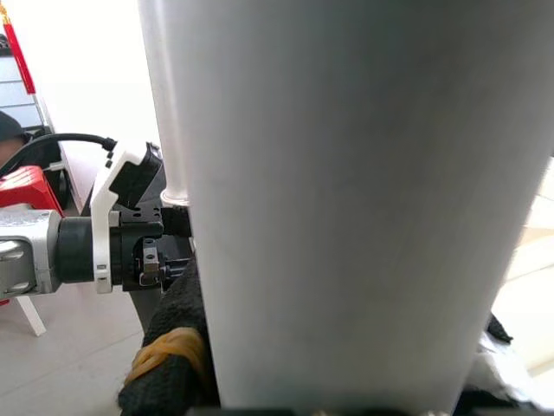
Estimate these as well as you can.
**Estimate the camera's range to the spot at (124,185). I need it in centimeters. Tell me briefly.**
Roughly 23.7 centimeters from the viewpoint.

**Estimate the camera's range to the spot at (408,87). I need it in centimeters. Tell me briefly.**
Roughly 4.6 centimeters from the viewpoint.

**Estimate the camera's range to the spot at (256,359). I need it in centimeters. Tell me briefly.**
Roughly 6.8 centimeters from the viewpoint.

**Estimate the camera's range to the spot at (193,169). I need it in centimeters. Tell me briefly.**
Roughly 7.1 centimeters from the viewpoint.

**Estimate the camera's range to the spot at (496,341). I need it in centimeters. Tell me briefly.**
Roughly 7.1 centimeters from the viewpoint.

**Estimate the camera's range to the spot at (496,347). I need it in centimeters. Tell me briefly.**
Roughly 7.0 centimeters from the viewpoint.

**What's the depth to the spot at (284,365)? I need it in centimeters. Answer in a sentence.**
It's 6.7 centimeters away.

